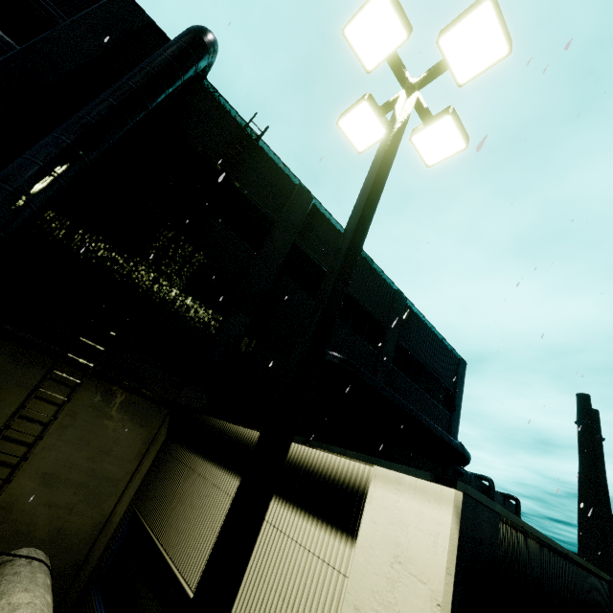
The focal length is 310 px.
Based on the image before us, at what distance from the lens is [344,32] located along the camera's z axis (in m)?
4.19

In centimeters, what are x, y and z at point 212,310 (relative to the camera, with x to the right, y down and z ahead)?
(-312, 14, 1013)

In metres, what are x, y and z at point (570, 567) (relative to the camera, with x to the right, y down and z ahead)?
(4.50, 4.45, 5.23)

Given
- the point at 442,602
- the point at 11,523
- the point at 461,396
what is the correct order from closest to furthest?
the point at 442,602 < the point at 11,523 < the point at 461,396

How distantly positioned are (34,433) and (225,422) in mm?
4424

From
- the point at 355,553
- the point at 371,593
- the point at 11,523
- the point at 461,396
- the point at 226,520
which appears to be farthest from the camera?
the point at 461,396

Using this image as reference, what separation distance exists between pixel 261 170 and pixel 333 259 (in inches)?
426

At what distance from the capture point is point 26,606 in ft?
13.7

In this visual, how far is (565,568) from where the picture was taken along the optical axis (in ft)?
16.6

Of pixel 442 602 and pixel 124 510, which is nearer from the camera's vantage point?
pixel 442 602

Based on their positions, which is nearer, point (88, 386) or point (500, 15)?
point (500, 15)

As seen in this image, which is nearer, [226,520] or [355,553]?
[226,520]

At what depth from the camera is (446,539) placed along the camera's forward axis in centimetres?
265

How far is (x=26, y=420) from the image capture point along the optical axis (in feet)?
22.7

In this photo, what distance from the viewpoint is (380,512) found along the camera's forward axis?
3.16 meters

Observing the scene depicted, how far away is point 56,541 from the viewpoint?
6.96m

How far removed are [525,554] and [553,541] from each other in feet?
1.29

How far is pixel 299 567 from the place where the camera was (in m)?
3.67

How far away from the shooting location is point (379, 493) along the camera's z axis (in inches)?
129

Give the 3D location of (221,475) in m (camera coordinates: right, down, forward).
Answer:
(-1.59, 3.17, 5.75)

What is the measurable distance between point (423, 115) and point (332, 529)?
5904mm

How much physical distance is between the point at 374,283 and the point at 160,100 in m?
11.8

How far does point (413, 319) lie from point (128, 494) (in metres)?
15.5
